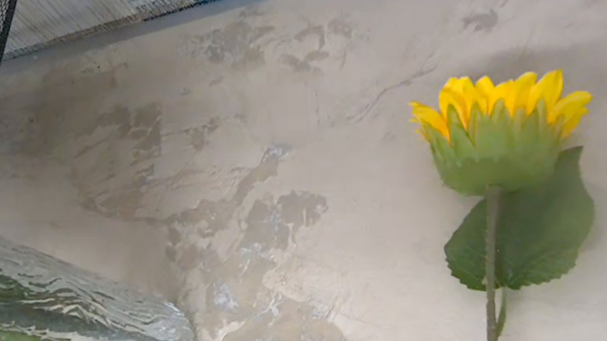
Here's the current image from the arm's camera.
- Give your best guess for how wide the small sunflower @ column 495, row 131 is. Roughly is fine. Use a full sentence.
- The physical width of the small sunflower @ column 495, row 131 comes out to 5 cm.
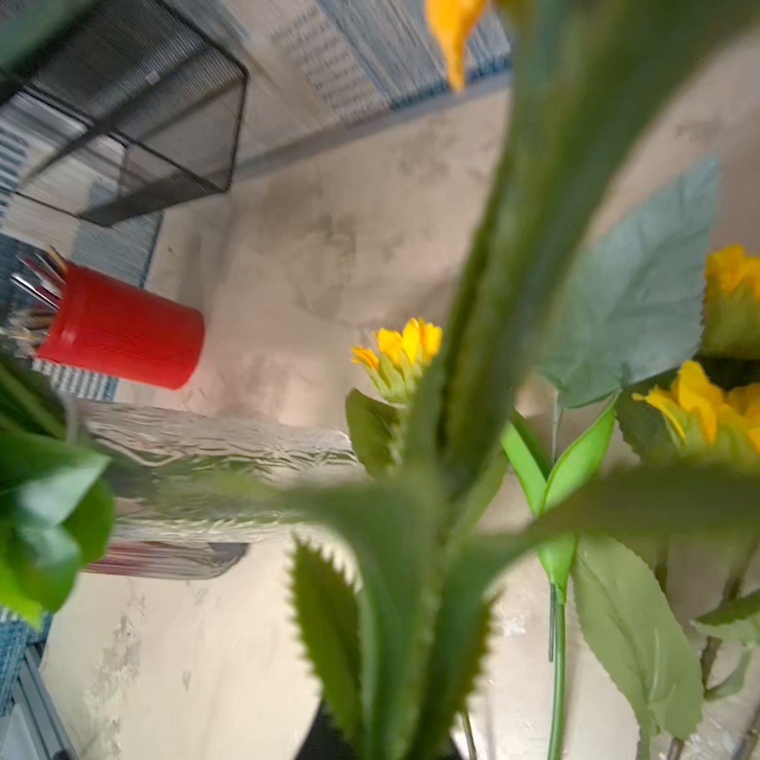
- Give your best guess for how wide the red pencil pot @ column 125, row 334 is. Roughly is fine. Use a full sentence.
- The physical width of the red pencil pot @ column 125, row 334 comes out to 10 cm.
